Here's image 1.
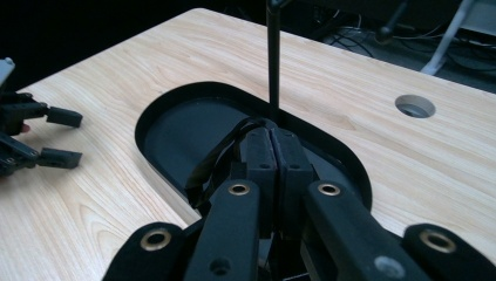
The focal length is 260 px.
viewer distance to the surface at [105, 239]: 25.4 centimetres.
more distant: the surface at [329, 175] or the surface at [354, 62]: The surface at [354, 62].
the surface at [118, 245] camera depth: 24.9 centimetres.
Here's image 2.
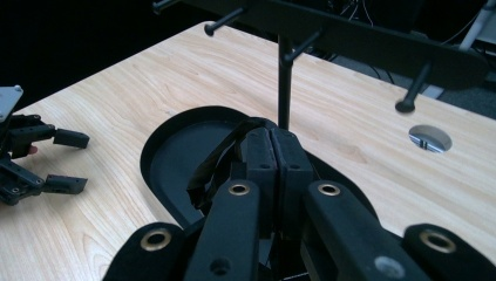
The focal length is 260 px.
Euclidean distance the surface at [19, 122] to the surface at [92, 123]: 9.8 centimetres.
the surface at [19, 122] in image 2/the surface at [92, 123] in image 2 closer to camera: The surface at [19, 122] in image 2.
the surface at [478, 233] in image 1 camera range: 22.9 centimetres.
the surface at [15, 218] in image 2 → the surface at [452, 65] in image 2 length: 44.0 centimetres.
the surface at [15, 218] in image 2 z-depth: 30.1 centimetres.
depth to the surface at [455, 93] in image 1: 35.7 centimetres.
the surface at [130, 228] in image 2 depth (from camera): 28.0 centimetres.
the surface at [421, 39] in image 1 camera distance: 159.9 centimetres.
